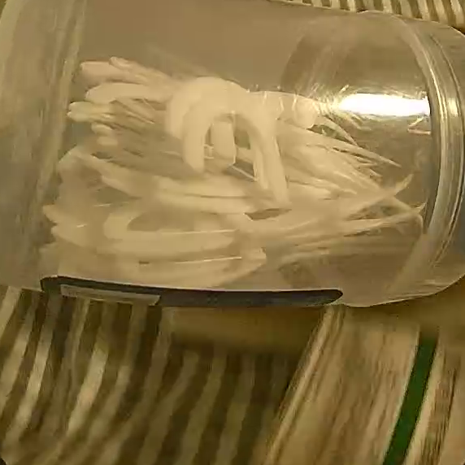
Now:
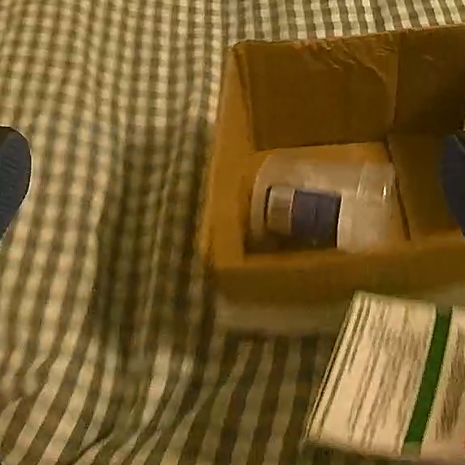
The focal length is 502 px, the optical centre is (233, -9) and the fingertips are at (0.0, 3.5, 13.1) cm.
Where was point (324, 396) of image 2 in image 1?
[283, 425]
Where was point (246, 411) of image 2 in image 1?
[188, 430]
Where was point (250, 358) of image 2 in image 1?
[197, 371]
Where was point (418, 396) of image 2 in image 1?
[393, 434]
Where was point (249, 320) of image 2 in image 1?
[198, 330]
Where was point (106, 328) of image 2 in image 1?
[39, 324]
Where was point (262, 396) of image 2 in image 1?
[208, 414]
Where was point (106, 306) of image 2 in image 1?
[42, 300]
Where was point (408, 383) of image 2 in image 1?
[382, 419]
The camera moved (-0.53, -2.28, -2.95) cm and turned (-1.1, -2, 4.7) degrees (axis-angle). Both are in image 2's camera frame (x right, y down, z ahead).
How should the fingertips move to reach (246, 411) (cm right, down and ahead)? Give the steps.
Match in image 1: (188, 430)
Lens distortion: too large to triangulate
Depth by eye ≈ 21.6 cm
Right of the camera ≈ 0.8 cm
Down from the camera ≈ 24.5 cm
From the fingertips = (right, down, depth) - fingertips = (0.8, 24.5, 21.6) - (0.0, 3.5, 13.1) = (0.8, 21.0, 8.5) cm
If I closed now, would that point be between the fingertips? no
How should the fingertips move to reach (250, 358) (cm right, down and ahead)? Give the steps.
Match in image 1: (197, 371)
Lens distortion: too large to triangulate
Depth by eye ≈ 25.3 cm
Right of the camera ≈ 1.1 cm
Down from the camera ≈ 23.0 cm
From the fingertips = (right, down, depth) - fingertips = (1.1, 23.0, 25.3) - (0.0, 3.5, 13.1) = (1.1, 19.5, 12.2) cm
If I closed now, would that point be between the fingertips? no
